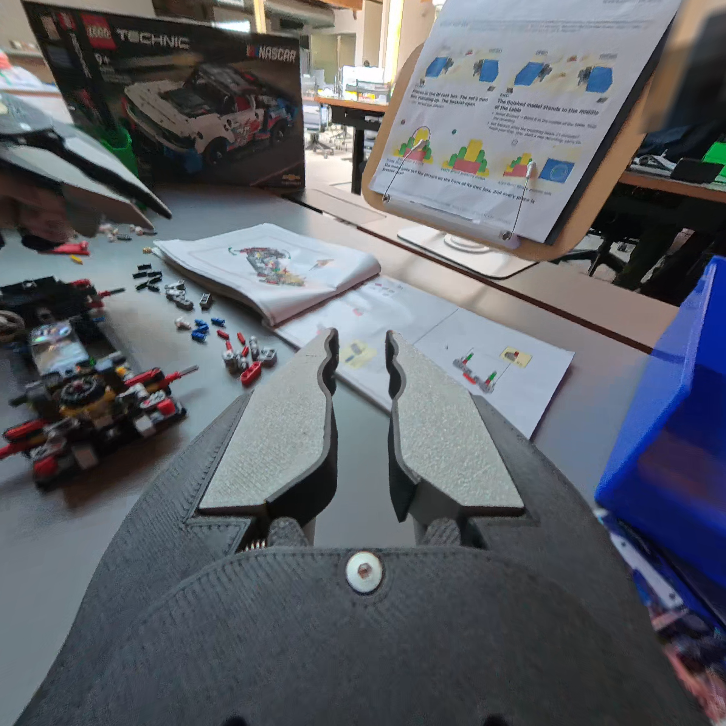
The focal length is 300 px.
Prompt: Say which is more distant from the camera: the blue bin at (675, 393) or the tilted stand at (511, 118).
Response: tilted stand

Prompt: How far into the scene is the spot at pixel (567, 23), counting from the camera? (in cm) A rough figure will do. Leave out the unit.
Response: 36

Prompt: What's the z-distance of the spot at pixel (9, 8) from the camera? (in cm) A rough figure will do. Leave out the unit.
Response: 368

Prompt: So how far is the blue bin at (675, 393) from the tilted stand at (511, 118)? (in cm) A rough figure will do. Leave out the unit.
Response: 41

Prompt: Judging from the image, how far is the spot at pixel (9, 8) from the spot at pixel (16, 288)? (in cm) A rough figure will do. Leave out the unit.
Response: 669

